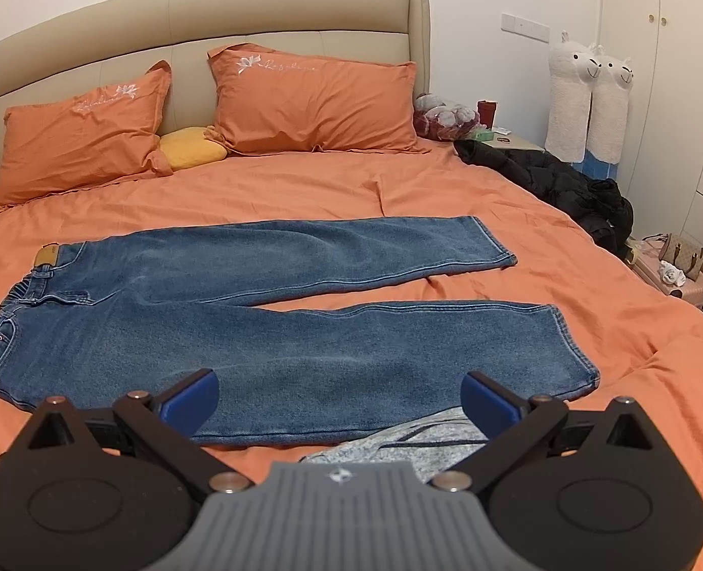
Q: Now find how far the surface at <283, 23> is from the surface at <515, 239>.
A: 117.2 centimeters
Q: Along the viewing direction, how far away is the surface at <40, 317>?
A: 46.7 centimeters
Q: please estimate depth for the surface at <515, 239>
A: 71.0 centimeters
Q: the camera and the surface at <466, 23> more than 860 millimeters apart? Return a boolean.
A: true
